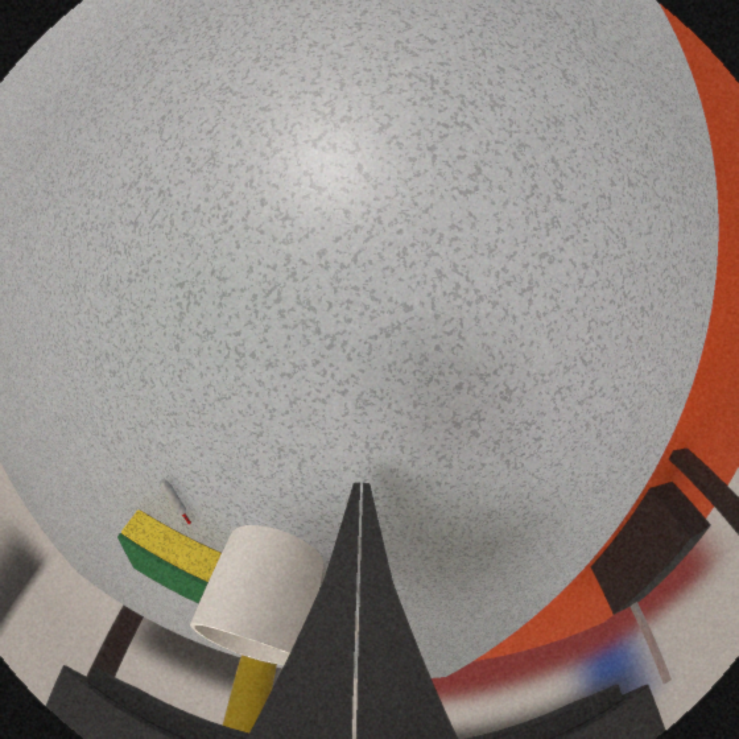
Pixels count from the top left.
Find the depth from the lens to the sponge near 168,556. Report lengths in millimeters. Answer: 166 millimeters
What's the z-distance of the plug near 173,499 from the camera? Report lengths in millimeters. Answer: 165 millimeters
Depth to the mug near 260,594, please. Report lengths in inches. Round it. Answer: 5 inches
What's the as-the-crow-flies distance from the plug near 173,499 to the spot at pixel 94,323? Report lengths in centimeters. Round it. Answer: 14 centimeters
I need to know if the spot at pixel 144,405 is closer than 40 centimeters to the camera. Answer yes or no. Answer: Yes
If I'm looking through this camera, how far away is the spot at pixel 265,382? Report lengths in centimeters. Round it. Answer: 13 centimeters
